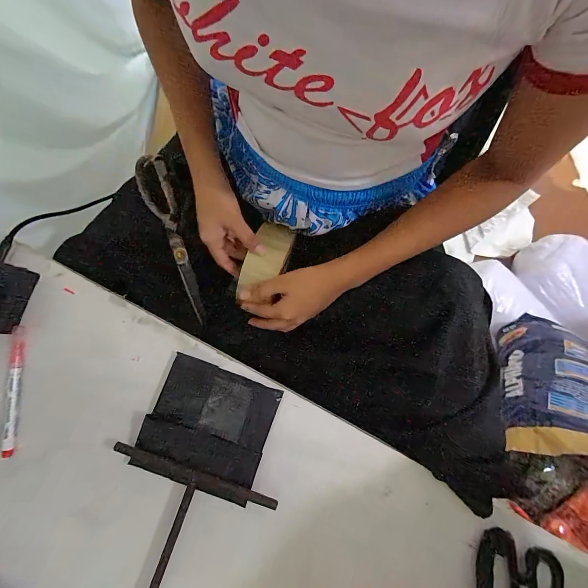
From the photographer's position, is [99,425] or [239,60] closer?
[239,60]

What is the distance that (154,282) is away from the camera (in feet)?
1.500

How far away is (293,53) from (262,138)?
0.145m

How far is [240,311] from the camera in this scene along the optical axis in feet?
1.549

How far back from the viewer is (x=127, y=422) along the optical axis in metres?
0.351

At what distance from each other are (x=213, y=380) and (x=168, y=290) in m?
0.182

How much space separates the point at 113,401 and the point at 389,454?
0.319 m

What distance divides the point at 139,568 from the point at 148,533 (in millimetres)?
34

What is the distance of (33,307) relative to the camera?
365 mm

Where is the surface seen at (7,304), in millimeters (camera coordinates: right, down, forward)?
(-324, 11, 350)

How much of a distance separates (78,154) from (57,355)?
0.465 m

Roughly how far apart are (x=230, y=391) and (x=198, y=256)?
8.04 inches

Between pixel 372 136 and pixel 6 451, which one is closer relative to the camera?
pixel 372 136

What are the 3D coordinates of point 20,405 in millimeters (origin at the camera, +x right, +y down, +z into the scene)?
(-303, 124, 344)

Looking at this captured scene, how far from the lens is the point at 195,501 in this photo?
1.075 feet

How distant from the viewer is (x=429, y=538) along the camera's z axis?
0.335m

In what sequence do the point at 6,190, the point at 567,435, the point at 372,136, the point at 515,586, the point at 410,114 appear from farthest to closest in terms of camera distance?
1. the point at 567,435
2. the point at 6,190
3. the point at 515,586
4. the point at 372,136
5. the point at 410,114

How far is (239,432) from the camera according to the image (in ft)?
1.117

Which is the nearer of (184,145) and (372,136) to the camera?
(372,136)

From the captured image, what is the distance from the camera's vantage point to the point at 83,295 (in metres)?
0.379

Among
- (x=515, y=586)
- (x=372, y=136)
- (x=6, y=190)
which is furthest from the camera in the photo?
(x=6, y=190)

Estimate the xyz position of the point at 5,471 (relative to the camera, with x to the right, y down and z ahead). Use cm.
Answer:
(-31.1, 19.2, 33.5)

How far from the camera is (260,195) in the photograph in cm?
39.0
